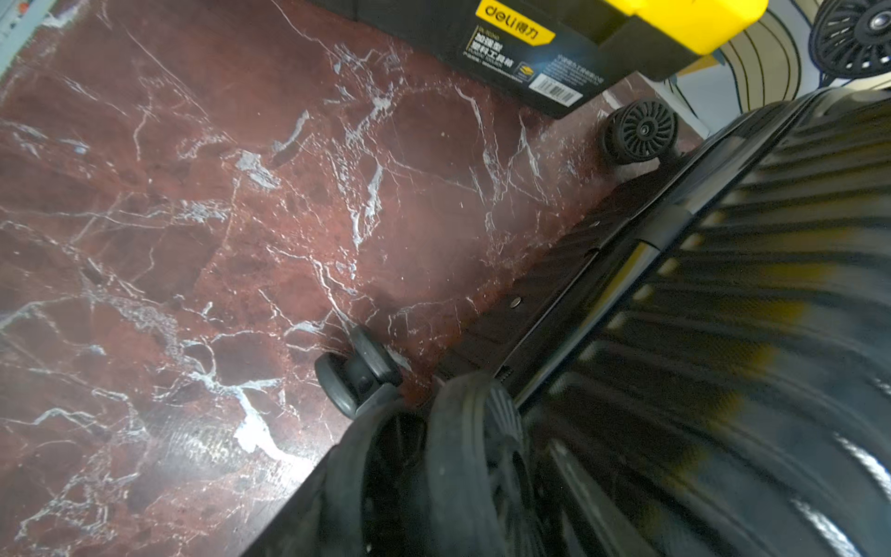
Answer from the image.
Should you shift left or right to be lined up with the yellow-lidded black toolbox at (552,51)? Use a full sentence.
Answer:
The side of the gripper that the yellow-lidded black toolbox at (552,51) is on is the right.
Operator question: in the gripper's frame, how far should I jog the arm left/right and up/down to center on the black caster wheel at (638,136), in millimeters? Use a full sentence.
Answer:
Aligning the claw with the black caster wheel at (638,136) in the end effector's frame takes 188 millimeters to the right and 66 millimeters up.
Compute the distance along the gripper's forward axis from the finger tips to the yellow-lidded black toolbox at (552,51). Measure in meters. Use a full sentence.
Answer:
The approach-axis offset between the TCP and the yellow-lidded black toolbox at (552,51) is 0.206 meters.
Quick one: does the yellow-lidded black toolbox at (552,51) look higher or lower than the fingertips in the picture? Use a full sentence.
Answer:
In the picture, the yellow-lidded black toolbox at (552,51) appears higher than the fingertips.
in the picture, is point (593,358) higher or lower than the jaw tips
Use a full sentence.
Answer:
Point (593,358) is higher in the picture.
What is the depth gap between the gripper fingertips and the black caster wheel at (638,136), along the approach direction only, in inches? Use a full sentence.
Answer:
Ignoring sideways offset, the black caster wheel at (638,136) is ahead of the fingertips along the tool axis by 10.4 inches.
